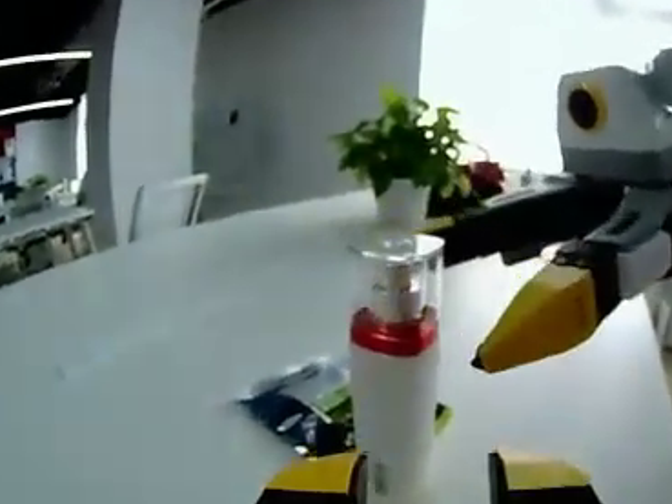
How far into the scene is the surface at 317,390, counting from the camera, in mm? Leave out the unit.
329

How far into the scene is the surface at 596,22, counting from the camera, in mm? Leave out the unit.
1573

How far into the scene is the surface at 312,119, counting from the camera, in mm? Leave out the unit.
2660

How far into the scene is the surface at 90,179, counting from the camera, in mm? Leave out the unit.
2390

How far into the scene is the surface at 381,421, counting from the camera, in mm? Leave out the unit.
181

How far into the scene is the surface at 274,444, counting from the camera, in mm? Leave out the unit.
268

